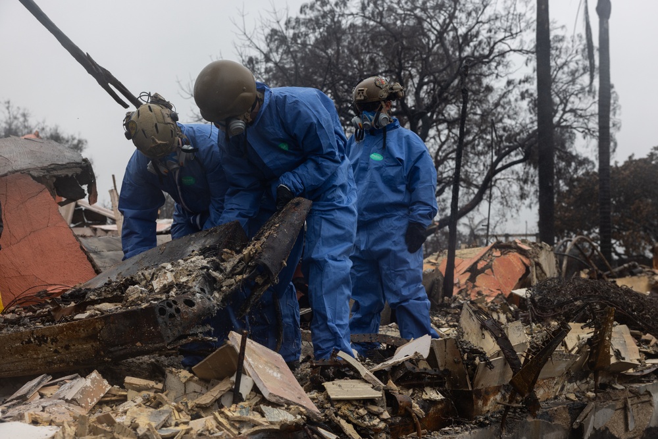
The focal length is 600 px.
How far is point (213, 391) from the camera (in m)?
2.45
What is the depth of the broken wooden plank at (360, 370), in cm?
300.6
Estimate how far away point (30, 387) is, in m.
2.52
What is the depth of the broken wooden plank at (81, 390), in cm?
247.3
